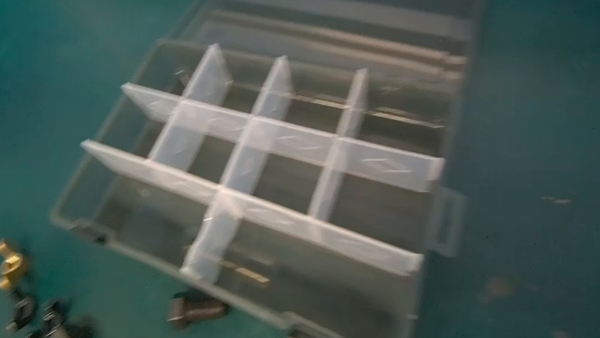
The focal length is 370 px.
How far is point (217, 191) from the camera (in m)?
0.286
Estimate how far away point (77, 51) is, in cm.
50.1
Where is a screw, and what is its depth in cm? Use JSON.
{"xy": [187, 311], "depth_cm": 29.2}
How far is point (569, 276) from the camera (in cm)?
25.6
